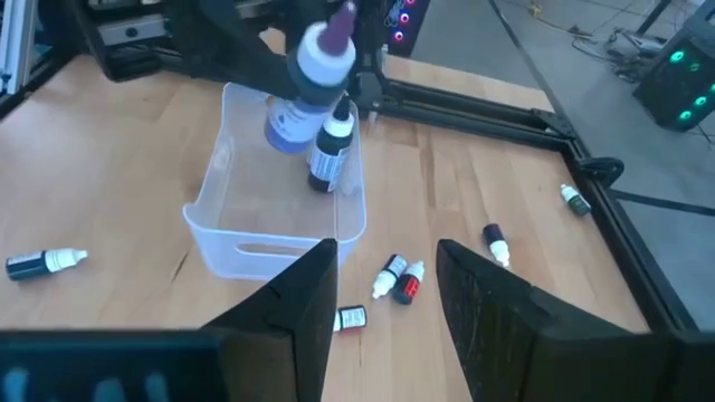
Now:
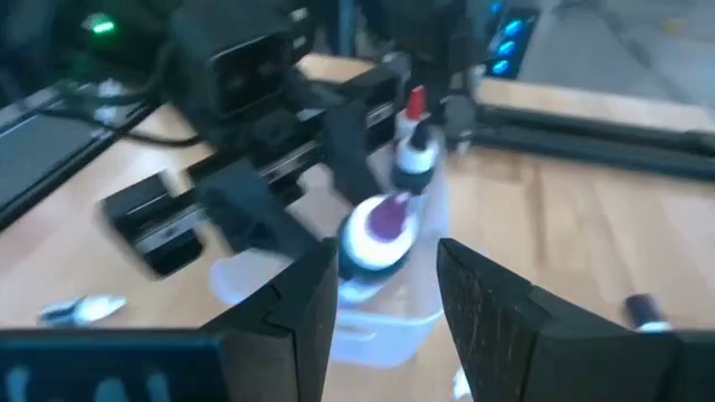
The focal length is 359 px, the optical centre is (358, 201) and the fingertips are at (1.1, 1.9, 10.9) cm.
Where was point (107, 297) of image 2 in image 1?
[72, 249]
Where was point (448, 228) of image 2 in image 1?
[363, 182]
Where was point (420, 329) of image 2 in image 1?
[343, 248]
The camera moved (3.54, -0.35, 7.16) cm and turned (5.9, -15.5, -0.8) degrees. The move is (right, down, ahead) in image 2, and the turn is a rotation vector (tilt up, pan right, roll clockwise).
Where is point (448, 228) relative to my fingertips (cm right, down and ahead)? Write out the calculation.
In image 1: (363, 182)
Lens distortion: small
With the camera's turn undone = (363, 182) rotated by (-5.9, 15.5, 0.8) degrees = (463, 220)
Shift in x = 463 - 448 = 15 px
Pixels from centre = 463 - 358 = 105 px
Depth = (focal length × move right - pixels from centre × move ahead) / shift = (359 × 3.54 - 105 × 7.16) / 15 = (1270.86 - 751.8) / 15 = 519.06 / 15 = 34.6 cm
Right of the camera = (x - centre x) × depth / focal length = (448 - 358) × 34.6 / 359 = 8.7 cm
Down from the camera = (y - centre y) × depth / focal length = (228 - 201) × 34.6 / 359 = 2.6 cm
From the fingertips = (right, down, depth) - fingertips = (8.7, 2.6, 34.6) - (1.1, 1.9, 10.9) = (7.6, 0.7, 23.7) cm
Would closing now pinch that exact spot? no
